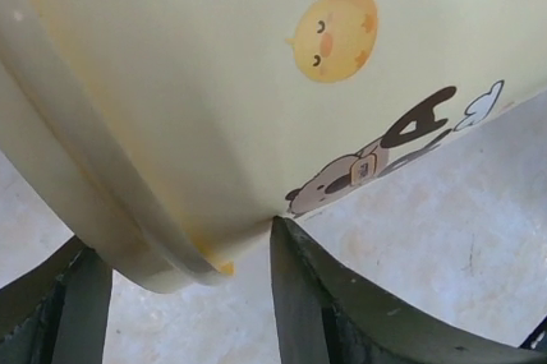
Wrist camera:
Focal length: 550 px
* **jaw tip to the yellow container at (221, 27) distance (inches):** 2.7
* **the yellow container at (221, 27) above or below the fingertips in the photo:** above
